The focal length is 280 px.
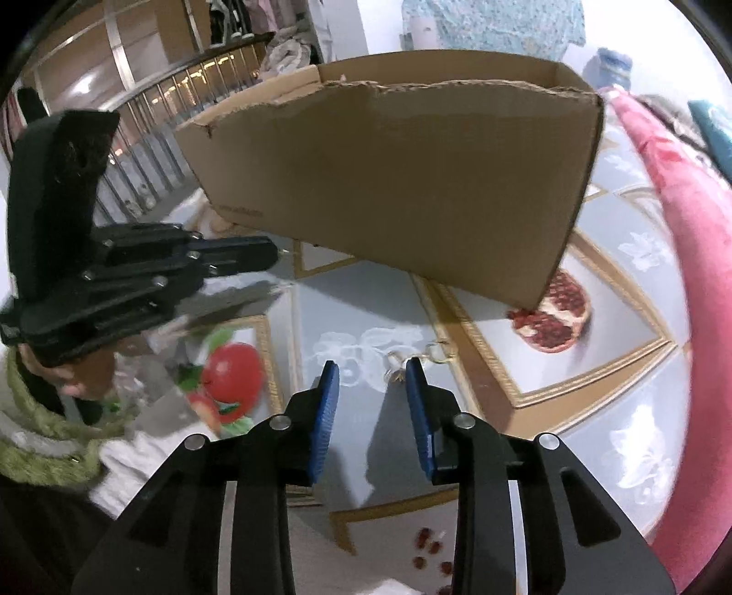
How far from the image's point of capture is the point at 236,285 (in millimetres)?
188

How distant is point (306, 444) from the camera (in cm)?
6.8

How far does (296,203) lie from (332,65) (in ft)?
0.821

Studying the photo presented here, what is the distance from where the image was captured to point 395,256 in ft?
0.522

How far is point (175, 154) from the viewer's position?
5.588 feet

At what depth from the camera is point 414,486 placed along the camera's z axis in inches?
3.82

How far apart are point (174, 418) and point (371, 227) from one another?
0.563ft

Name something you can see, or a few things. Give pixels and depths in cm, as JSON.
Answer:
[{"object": "cardboard box", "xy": [403, 183], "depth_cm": 11.4}]

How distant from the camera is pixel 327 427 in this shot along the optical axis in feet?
0.281

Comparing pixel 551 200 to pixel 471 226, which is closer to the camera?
pixel 551 200

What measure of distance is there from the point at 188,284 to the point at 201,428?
0.281ft

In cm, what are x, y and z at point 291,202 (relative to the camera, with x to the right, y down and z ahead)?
(-5.3, -6.4, 16.8)

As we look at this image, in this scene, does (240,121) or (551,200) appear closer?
(551,200)

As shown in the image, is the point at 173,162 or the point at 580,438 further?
the point at 173,162

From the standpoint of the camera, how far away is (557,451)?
0.192 ft

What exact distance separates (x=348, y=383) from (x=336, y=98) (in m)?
0.127

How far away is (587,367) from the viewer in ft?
0.350

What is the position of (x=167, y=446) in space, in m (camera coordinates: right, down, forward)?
(-0.130, 0.091, 0.124)
